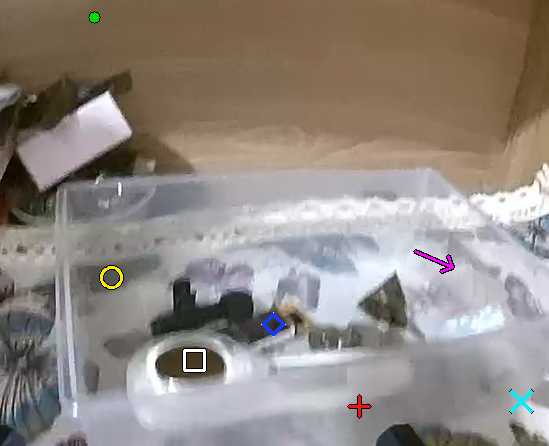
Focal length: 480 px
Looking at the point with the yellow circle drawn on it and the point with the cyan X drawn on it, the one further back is the point with the yellow circle drawn on it.
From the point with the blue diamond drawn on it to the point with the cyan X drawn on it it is 16.3 centimetres.
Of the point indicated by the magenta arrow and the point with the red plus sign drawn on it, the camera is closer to the point with the red plus sign drawn on it.
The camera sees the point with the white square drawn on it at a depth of 20.3 centimetres.
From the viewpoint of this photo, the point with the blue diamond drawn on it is 25.9 centimetres away.
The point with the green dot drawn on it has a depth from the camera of 31.9 centimetres.
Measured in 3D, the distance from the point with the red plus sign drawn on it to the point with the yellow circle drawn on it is 18.3 centimetres.
